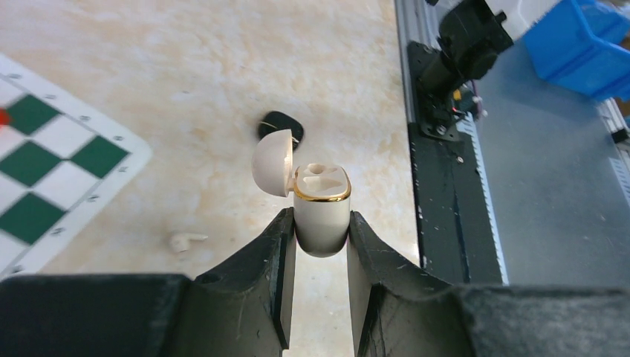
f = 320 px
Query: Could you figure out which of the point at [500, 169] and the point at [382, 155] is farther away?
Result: The point at [500, 169] is the farther one.
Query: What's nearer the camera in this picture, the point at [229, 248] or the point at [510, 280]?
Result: Should be the point at [229, 248].
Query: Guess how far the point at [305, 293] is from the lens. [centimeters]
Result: Maybe 32.3 centimetres.
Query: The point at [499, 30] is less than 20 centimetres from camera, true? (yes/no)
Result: no
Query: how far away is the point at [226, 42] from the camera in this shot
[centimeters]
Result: Close to 42.3 centimetres.
